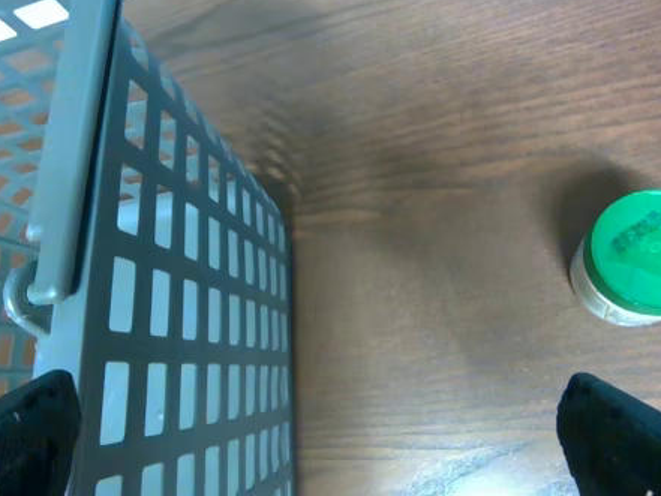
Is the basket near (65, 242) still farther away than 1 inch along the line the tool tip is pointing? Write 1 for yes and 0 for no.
1
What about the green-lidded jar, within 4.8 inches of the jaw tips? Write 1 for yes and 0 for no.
0
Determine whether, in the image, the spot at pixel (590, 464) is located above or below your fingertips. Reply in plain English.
The spot at pixel (590, 464) appears below the fingertips in the image.
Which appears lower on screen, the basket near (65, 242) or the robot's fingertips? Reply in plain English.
The robot's fingertips are lower in the 2D image.
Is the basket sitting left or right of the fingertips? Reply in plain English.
Left, judging by the image.
